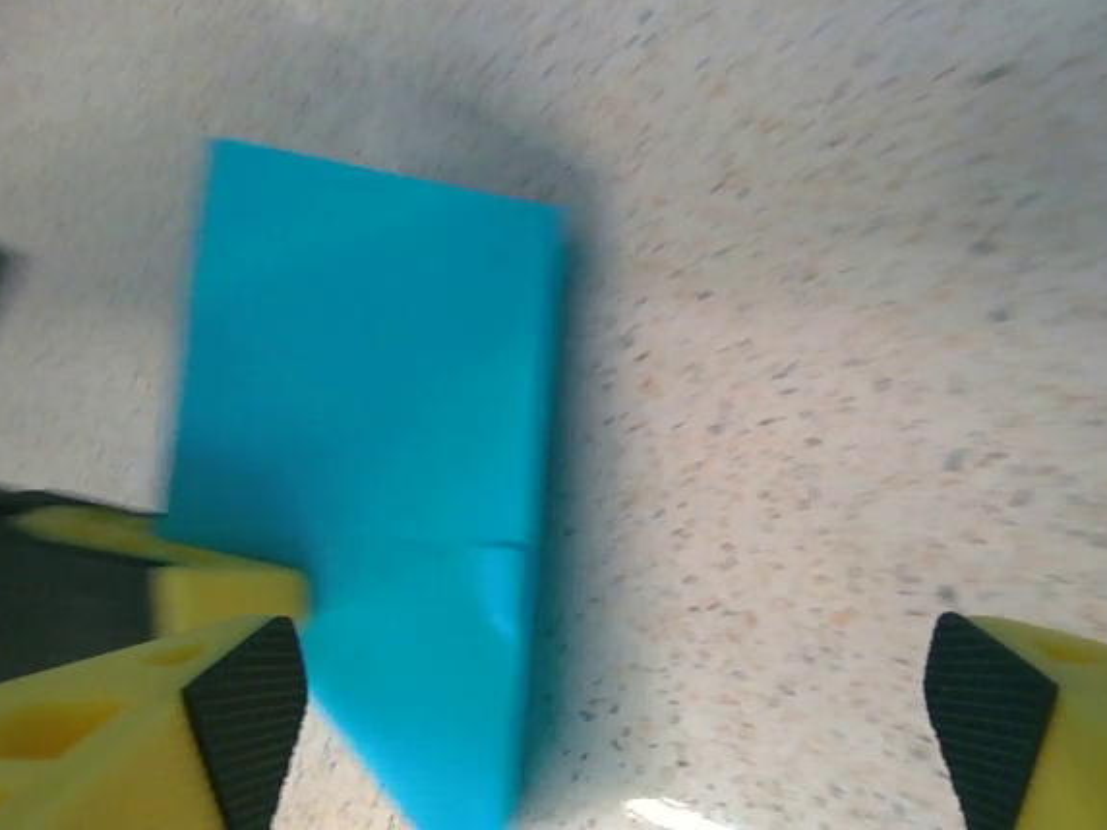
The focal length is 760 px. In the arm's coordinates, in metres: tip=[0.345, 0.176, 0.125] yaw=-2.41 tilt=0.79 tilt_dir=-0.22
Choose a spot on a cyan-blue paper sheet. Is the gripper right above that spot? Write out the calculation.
Cyan-blue paper sheet: pixel (366, 384)
Where the gripper would land: (849, 570)
Offset right in the image ≈ -0.108 m
Offset up in the image ≈ 0.050 m
Image right, in the arm's axes = (cos(yaw), sin(yaw)) = (cos(-2.41), sin(-2.41)) = (-0.744, -0.668)
Image up, in the arm's axes = (-sin(yaw), cos(yaw)) = (0.668, -0.744)
Move = offset right · image right + offset up · image up = -0.108 · (-0.744, -0.668) + 0.050 · (0.668, -0.744) = (0.114, 0.035) m
Goal = tip + move = (0.345, 0.176) + (0.114, 0.035) = (0.459, 0.211) m
Distance to move = √(0.114² + 0.035²) = 0.119 m
Lined up (within 0.02 m)? 0.119 ≥ 0.02, so no
